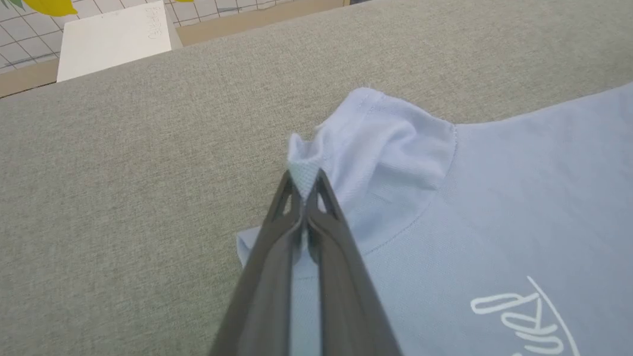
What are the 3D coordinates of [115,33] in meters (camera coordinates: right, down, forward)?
(-0.408, -0.294, 0.531)

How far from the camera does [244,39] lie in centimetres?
22.9

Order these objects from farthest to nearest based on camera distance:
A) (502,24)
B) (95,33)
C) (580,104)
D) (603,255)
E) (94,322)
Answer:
(95,33) → (502,24) → (580,104) → (603,255) → (94,322)

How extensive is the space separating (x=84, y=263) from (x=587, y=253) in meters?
0.261

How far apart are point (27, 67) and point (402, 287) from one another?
0.891 metres

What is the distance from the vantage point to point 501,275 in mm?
149

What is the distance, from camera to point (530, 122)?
0.193 metres

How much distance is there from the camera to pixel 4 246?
0.145 metres

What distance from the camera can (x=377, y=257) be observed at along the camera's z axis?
0.150m

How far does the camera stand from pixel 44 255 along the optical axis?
0.470 ft

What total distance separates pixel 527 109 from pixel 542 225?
0.083 m

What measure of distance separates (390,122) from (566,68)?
6.33 inches

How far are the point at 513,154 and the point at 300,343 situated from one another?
6.34 inches

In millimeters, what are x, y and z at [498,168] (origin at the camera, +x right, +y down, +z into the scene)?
(106, -6, 176)

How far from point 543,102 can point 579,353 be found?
152 mm

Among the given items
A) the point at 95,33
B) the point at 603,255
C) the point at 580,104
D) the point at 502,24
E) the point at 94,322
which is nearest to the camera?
the point at 94,322

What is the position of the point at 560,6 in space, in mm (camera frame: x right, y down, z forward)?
(227, -159, 263)

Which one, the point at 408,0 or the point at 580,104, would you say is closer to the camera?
the point at 580,104

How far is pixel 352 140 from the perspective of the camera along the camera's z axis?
163 mm

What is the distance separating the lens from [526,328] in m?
0.140

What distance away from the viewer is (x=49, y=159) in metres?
0.170

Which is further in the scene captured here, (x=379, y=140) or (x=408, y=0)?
(x=408, y=0)
